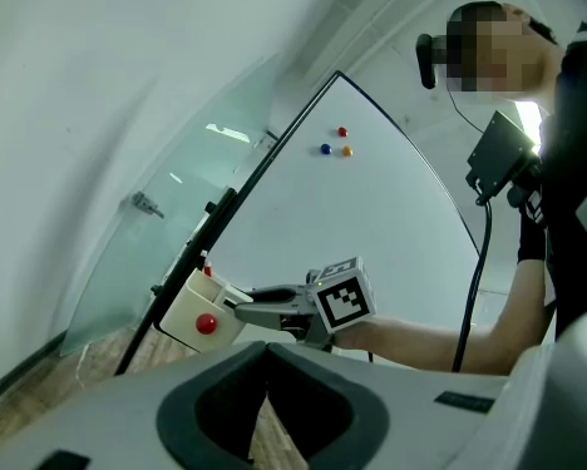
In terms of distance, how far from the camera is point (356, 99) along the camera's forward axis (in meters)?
0.548

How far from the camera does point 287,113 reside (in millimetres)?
2108

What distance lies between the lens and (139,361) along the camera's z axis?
91.5 cm

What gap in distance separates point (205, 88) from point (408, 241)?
109.2cm

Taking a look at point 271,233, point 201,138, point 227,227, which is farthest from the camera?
point 201,138

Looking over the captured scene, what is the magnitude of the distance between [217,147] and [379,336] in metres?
1.461

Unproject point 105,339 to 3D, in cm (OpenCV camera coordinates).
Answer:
(-131.9, 74.2, 84.1)

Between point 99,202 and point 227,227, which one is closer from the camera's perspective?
point 227,227

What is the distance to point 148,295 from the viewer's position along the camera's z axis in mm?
1342

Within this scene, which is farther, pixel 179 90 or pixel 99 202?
pixel 179 90

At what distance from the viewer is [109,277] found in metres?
0.738

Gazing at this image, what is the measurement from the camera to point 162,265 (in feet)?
4.409

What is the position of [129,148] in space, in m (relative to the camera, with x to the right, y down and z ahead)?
(-0.601, -0.343, 0.526)

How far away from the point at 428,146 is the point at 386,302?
286.3 cm

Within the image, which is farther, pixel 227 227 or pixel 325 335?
pixel 227 227

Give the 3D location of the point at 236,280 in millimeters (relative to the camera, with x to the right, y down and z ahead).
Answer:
(-115, 92, 366)

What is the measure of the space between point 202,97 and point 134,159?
1.558 feet

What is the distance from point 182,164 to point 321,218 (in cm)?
96.8

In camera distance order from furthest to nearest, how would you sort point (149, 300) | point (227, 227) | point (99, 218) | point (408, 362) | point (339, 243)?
point (149, 300), point (99, 218), point (339, 243), point (227, 227), point (408, 362)

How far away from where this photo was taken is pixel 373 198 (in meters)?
0.521

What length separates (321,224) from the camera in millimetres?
451

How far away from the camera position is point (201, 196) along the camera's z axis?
1.418m

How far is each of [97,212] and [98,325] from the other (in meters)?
0.855
